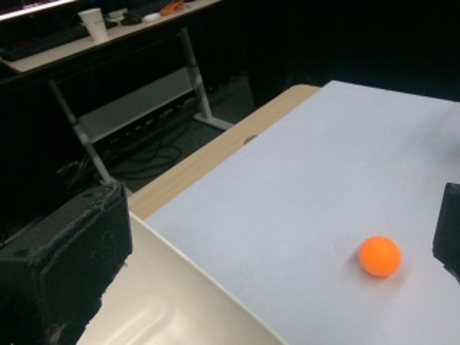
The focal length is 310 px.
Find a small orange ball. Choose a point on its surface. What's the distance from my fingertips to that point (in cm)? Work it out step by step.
Where the fingertips would meet: pixel (281, 193), depth ~ 11.4 cm
Small orange ball: pixel (380, 250), depth ~ 31.0 cm
Forward = object depth - fingertip depth = 31.0 - 11.4 = 19.6 cm
Right of the fingertips ~ 11.6 cm
Down from the fingertips ~ 7.0 cm
Straight-line distance = sqrt(forward**2 + right**2 + down**2) = sqrt(19.6**2 + 11.6**2 + 7.0**2) = 23.8 cm
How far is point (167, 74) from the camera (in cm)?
212.4
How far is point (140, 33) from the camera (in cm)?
116.3
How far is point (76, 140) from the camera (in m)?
1.734
